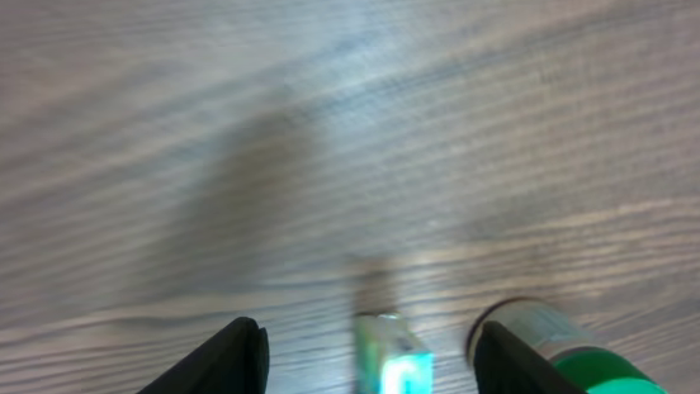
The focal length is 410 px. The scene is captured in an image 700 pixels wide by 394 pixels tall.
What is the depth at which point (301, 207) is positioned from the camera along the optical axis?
0.735 ft

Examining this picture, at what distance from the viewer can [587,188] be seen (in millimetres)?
242

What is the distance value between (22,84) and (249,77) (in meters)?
0.105

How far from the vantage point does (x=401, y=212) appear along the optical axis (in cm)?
23.1

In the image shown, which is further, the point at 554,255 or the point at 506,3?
the point at 554,255

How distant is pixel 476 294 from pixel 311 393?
114 millimetres

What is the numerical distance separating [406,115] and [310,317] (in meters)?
0.125

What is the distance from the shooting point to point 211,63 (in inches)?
8.13

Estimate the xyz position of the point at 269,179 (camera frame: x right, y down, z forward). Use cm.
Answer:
(-4.2, -0.9, 21.9)

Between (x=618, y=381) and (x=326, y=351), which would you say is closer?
(x=618, y=381)

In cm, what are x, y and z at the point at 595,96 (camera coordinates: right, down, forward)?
(14.3, -5.8, 23.2)

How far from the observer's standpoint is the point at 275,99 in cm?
21.3

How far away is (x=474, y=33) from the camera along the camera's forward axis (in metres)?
0.218

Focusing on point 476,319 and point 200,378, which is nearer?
point 200,378

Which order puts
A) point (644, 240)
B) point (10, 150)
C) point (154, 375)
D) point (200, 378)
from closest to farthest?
point (200, 378), point (10, 150), point (154, 375), point (644, 240)

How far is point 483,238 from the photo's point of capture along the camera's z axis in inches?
9.43

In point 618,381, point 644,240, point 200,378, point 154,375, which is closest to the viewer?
point 200,378

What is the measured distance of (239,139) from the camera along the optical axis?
21.4 cm

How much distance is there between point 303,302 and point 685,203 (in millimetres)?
246

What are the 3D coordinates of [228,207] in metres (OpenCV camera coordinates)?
(-0.063, 0.005, 0.219)

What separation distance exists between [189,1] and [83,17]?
0.049 meters

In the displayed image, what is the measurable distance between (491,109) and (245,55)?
134 mm

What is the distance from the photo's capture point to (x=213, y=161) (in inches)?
8.45
